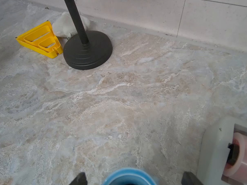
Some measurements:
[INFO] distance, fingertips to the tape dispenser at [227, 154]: 5 inches
